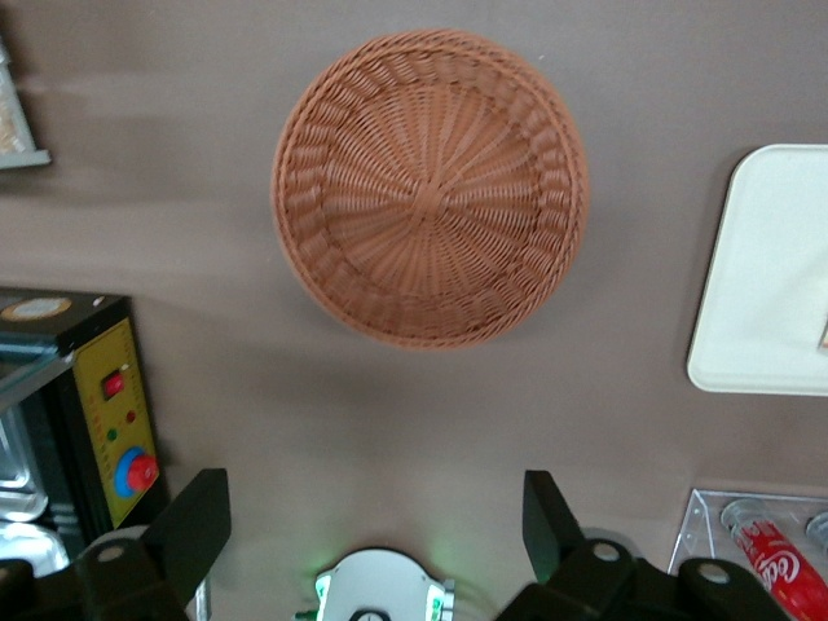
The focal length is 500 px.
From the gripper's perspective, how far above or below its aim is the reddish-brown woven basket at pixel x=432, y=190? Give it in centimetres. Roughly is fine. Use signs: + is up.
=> 12
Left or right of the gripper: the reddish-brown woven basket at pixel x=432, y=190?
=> right
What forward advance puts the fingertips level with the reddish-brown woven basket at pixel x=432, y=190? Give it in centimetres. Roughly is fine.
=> 36
